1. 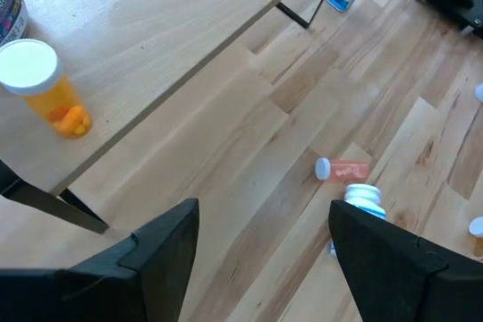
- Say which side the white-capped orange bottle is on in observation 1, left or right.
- left
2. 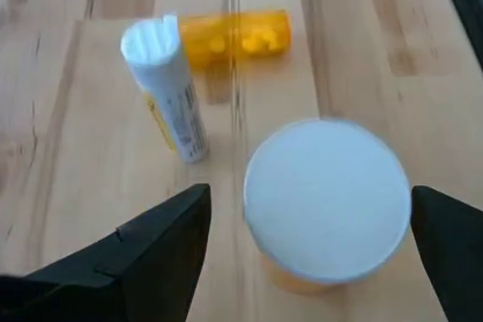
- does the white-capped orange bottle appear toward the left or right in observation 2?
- right
